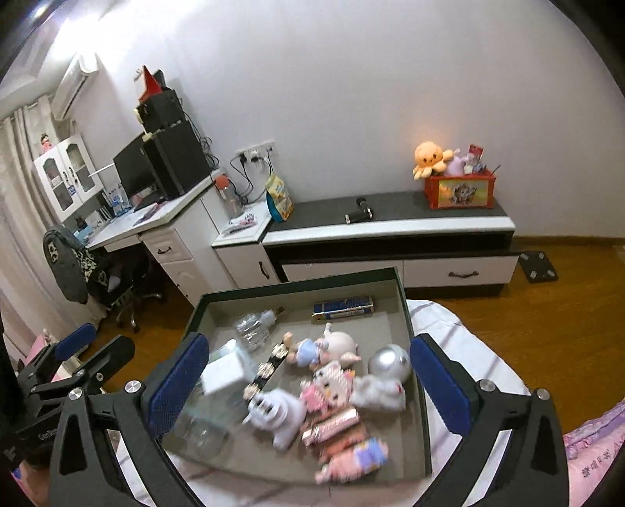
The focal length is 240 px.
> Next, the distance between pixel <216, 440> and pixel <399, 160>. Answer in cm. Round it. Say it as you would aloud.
one hundred twenty-four centimetres
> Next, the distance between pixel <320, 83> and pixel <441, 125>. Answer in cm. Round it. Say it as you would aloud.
sixty centimetres
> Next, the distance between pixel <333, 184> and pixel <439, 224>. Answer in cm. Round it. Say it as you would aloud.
sixty centimetres
